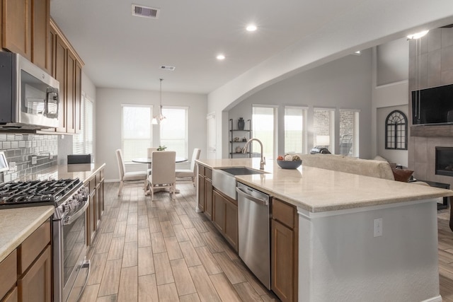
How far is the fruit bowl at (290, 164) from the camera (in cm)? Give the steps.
Opposite edges: (277, 163), (301, 163)
Actual size: about 29.2 cm
Size in the image = 301 - 277 = 24 px
Focal length: about 260 px
Depth = focal length * actual size / size in the image = 260 * 29.2 / 24 = 316.3 cm
